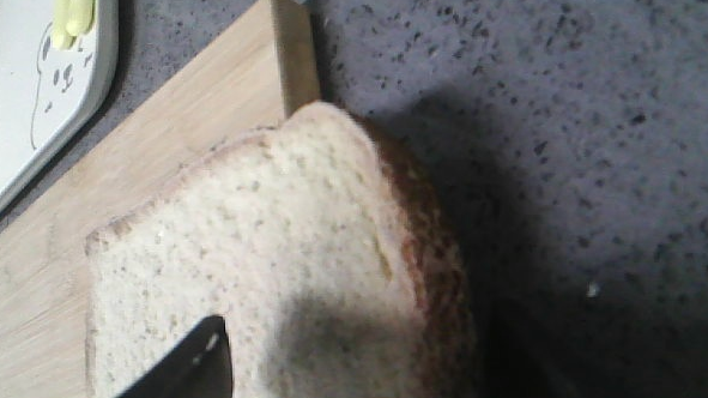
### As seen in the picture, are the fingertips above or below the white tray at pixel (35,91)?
below

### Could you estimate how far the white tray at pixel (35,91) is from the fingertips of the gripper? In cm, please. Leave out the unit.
35.9

